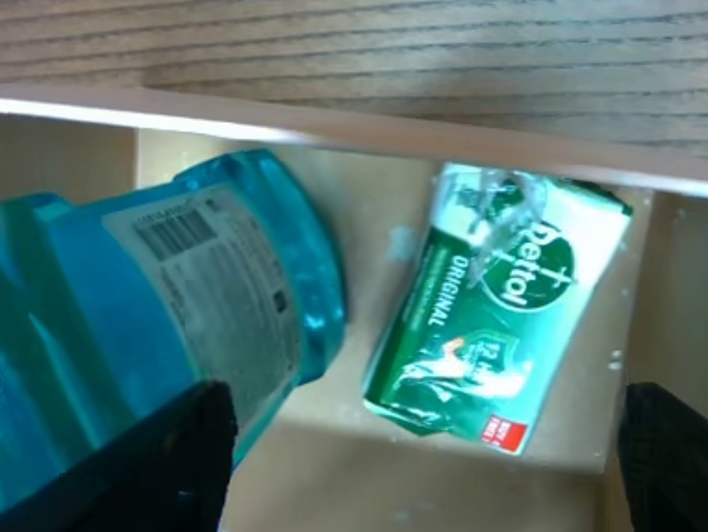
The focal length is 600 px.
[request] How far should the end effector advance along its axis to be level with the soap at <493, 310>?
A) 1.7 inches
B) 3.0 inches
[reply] B) 3.0 inches
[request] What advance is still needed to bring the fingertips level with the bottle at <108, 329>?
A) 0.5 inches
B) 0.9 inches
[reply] A) 0.5 inches
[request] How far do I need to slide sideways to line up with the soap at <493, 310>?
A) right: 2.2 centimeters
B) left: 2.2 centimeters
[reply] A) right: 2.2 centimeters
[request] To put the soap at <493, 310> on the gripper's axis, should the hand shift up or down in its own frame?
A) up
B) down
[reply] B) down
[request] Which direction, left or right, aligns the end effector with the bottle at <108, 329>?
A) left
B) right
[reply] A) left
